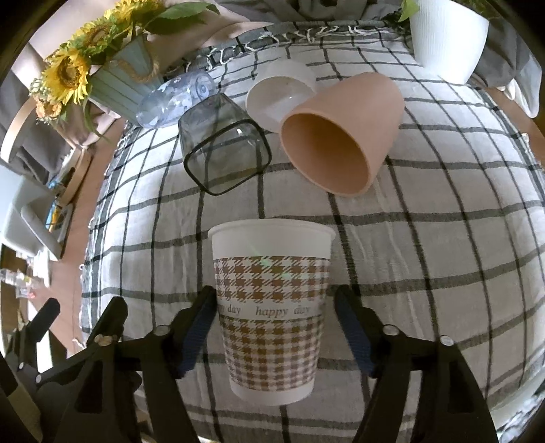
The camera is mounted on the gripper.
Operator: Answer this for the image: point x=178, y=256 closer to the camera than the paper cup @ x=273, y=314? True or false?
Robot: False
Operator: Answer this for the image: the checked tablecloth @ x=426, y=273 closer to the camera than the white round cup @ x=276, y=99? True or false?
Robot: True
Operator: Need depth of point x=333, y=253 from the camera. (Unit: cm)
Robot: 14.6 cm, roughly.
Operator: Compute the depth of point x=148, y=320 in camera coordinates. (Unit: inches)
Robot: About 6.6 in from the camera.
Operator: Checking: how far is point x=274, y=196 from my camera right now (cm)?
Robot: I'd say 17.4 cm.
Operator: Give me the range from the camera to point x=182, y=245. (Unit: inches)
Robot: Approximately 7.2 in.
